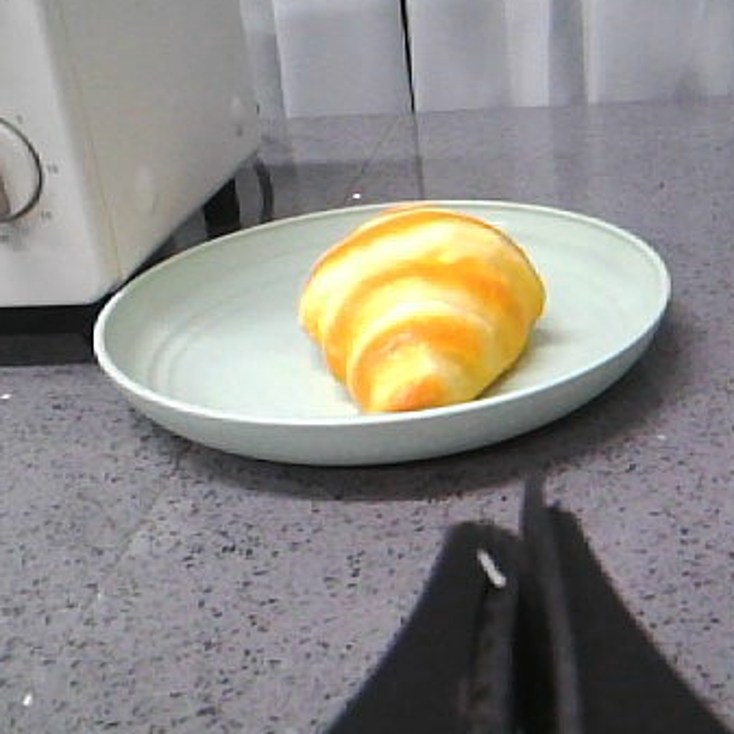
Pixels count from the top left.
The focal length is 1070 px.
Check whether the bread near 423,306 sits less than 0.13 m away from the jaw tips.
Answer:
No.
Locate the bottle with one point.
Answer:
I can't tell, because I don't see any bottle.
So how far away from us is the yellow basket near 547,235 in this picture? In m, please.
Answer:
No yellow basket in view, so I can't say.
